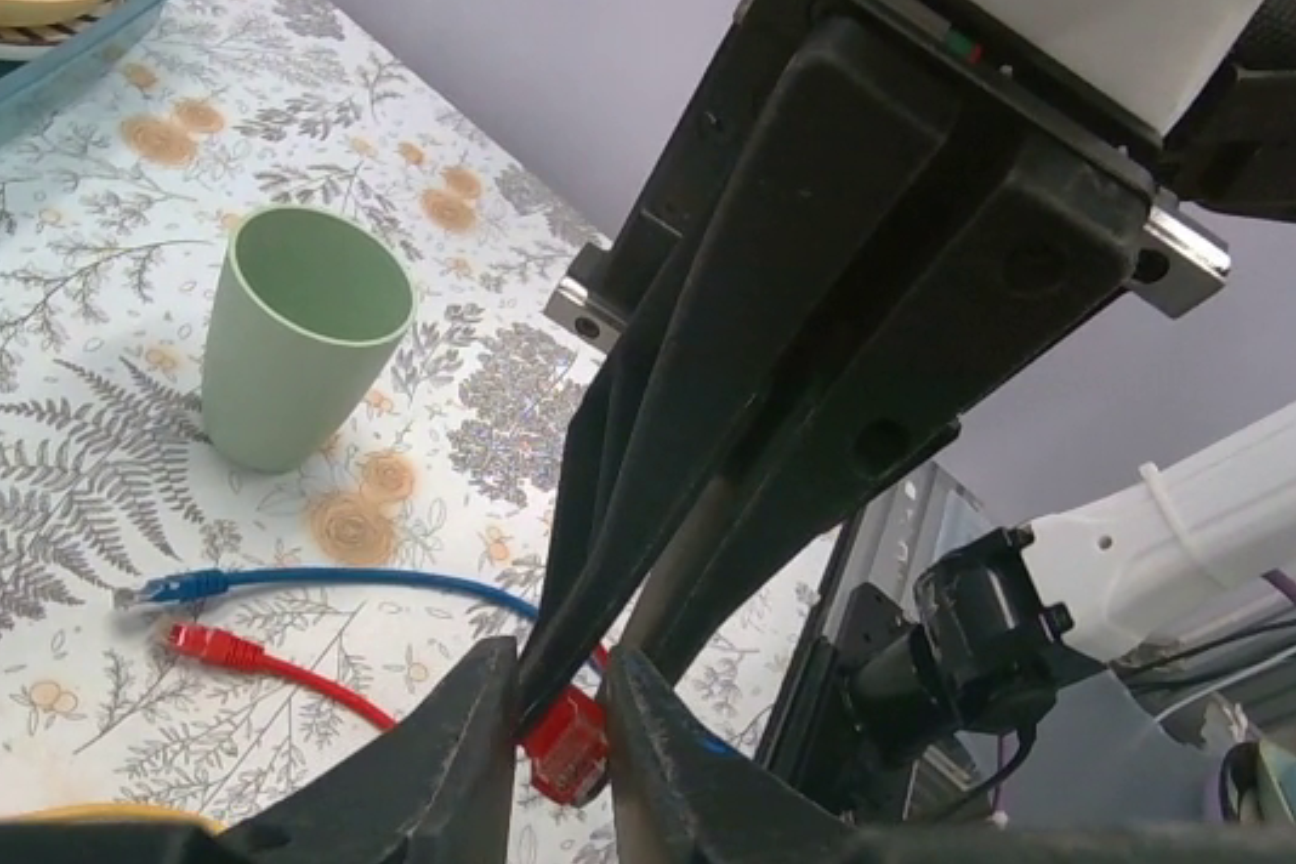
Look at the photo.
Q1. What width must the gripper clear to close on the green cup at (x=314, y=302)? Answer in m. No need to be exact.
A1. Approx. 0.07 m.

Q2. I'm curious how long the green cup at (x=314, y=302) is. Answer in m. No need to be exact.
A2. Approx. 0.12 m.

